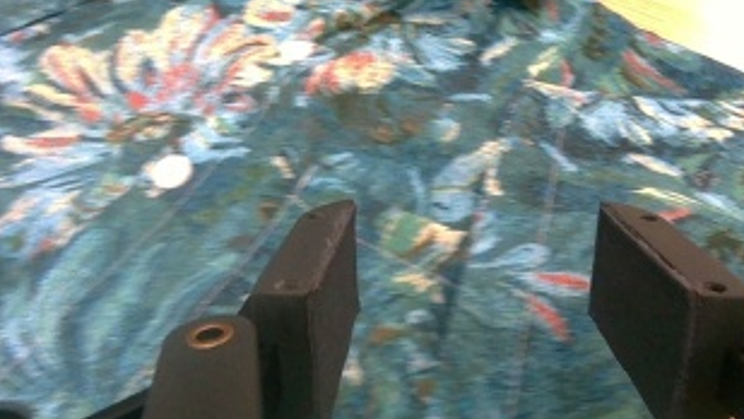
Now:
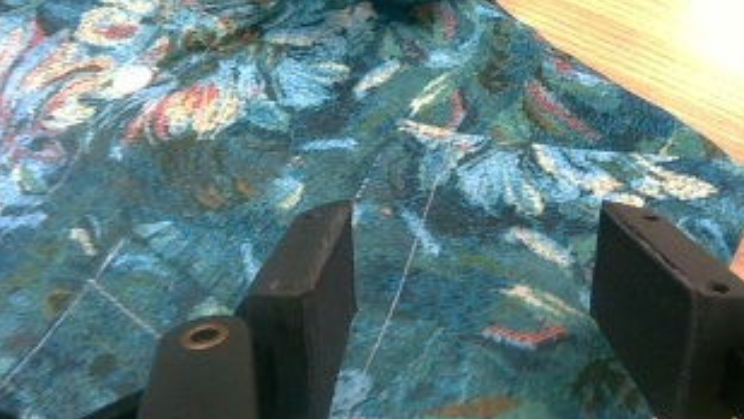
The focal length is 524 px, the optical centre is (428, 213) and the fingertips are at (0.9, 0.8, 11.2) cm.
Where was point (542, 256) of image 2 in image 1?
[657, 171]
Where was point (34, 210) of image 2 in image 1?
[238, 146]
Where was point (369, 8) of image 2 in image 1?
out of view
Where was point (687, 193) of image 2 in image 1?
out of view
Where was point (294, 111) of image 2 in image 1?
[438, 73]
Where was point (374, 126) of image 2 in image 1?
[501, 86]
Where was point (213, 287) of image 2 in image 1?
[389, 202]
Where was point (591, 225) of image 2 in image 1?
[693, 149]
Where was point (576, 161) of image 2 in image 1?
[671, 108]
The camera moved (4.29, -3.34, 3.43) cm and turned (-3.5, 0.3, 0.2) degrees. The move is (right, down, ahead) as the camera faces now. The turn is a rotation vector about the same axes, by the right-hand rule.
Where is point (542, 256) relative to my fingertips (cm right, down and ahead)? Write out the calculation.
Match in image 1: (657, 171)
Lens distortion: small
Corrected for the turn = (657, 171) rotated by (3.5, -0.3, -0.2) degrees = (655, 138)
Shift in y = 138 - 256 = -118 px
Pixels from centre = 138 - 213 = -75 px
Depth = (focal length * move down - pixels from centre * move ahead) / shift = (524 * (-3.34) - (-75) * 3.43) / (-118) = (-1750.16 - (-257.25)) / (-118) = -1492.91 / (-118) = 12.7 cm
Right of the camera = (x - centre x) * depth / focal length = (542 - 428) * 12.7 / 524 = 2.8 cm
Down from the camera = (y - centre y) * depth / focal length = (256 - 213) * 12.7 / 524 = 1.0 cm
From the fingertips = (right, down, depth) - fingertips = (2.8, 1.0, 12.7) - (0.9, 0.8, 11.2) = (1.9, 0.2, 1.5) cm
Between the fingers? maybe
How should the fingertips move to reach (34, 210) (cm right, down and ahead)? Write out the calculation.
Match in image 1: (238, 146)
Lens distortion: small
Corrected for the turn = (238, 146) rotated by (3.5, -0.3, -0.2) degrees = (233, 114)
Shift in x = 233 - 34 = 199 px
Pixels from centre = 233 - 428 = -195 px
Depth = (focal length * move right - pixels from centre * move ahead) / shift = (524 * 4.29 - (-195) * 3.43) / 199 = (2247.96 - (-668.85)) / 199 = 2916.81 / 199 = 14.7 cm
Right of the camera = (x - centre x) * depth / focal length = (34 - 428) * 14.7 / 524 = -11.1 cm
Down from the camera = (y - centre y) * depth / focal length = (210 - 213) * 14.7 / 524 = -0.1 cm
From the fingertips = (right, down, depth) - fingertips = (-11.1, -0.1, 14.7) - (0.9, 0.8, 11.2) = (-12.0, -0.9, 3.5) cm
Between the fingers? no
